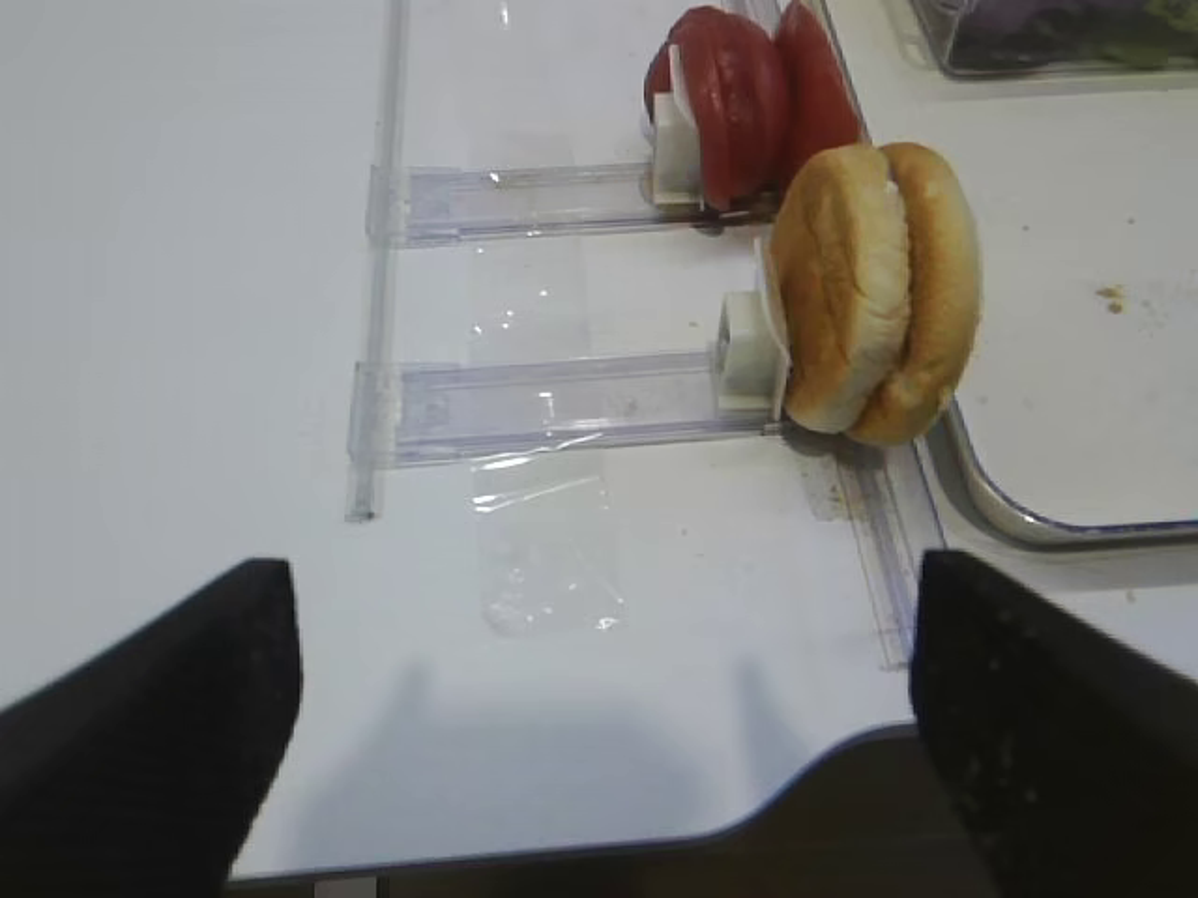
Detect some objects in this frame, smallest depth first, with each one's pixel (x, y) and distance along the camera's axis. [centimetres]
- red tomato: [822, 116]; 32.7 cm
- red tomato: [738, 94]; 32.8 cm
- clear plastic container: [534, 317]; 34.8 cm

